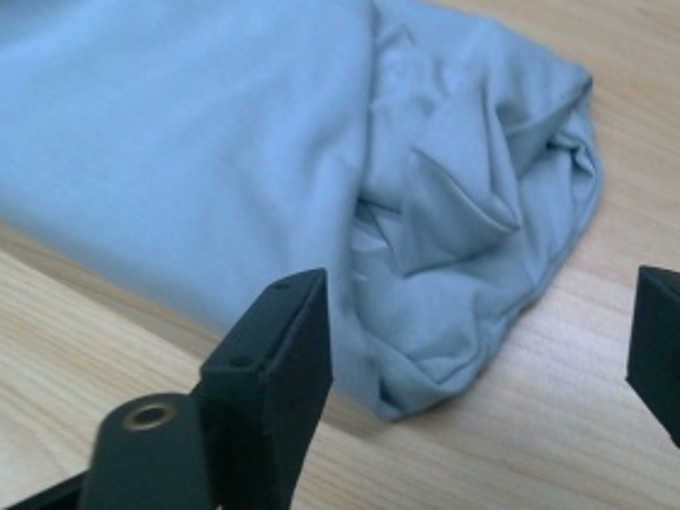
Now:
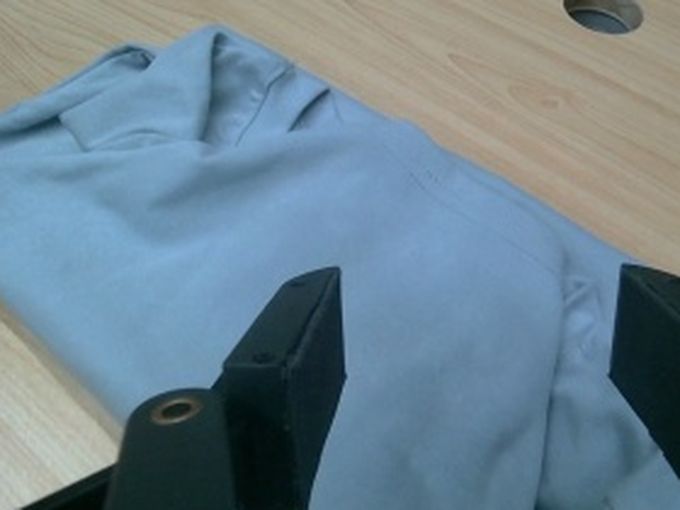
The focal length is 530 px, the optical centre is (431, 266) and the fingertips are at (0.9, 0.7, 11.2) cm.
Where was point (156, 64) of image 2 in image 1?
out of view
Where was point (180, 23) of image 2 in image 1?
out of view
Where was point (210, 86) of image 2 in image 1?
out of view
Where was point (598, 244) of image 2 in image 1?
[413, 2]
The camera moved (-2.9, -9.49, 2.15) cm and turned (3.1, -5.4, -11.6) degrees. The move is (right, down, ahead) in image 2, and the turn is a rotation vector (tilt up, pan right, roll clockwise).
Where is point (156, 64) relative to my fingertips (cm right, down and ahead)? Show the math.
Same point in image 1: out of view, so can't triangulate
Depth by eye ~ 22.4 cm
Right of the camera = (x - centre x) * depth / focal length = (156 - 431) * 22.4 / 530 = -11.6 cm
Down from the camera = (y - centre y) * depth / focal length = (64 - 266) * 22.4 / 530 = -8.5 cm
From the fingertips = (right, down, depth) - fingertips = (-11.6, -8.5, 22.4) - (0.9, 0.7, 11.2) = (-12.5, -9.2, 11.2) cm
Would the fingertips close on that exact spot? no
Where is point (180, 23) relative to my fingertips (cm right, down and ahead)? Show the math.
Same point in image 1: out of view, so can't triangulate
Depth by eye ~ 28.7 cm
Right of the camera ~ -13.7 cm
Down from the camera ~ -13.3 cm
From the fingertips = (right, down, depth) - fingertips = (-13.7, -13.3, 28.7) - (0.9, 0.7, 11.2) = (-14.6, -14.0, 17.5) cm
Would the fingertips close on that exact spot? no
